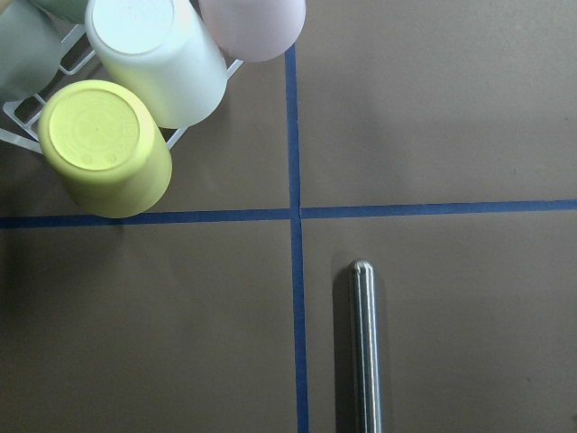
From the image, the width of the yellow cup @ (103,143) is estimated at 6 centimetres.
Between the pink container @ (253,31) and the yellow cup @ (103,143), the one that comes first in depth is the yellow cup.
